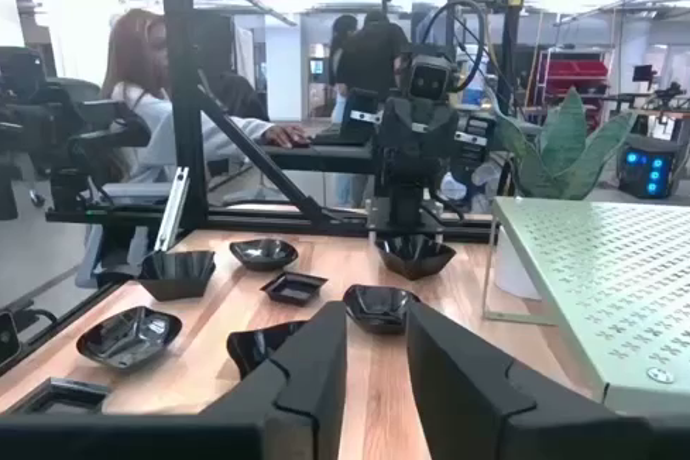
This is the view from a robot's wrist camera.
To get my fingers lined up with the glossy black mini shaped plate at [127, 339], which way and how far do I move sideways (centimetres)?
Left 20.2 cm
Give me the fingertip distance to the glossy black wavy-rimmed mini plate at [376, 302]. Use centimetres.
38.8 cm
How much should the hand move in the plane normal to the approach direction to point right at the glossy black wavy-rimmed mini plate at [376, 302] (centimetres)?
Right 3.4 cm / down 17.7 cm
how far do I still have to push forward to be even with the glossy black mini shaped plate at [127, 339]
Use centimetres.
26.9 cm
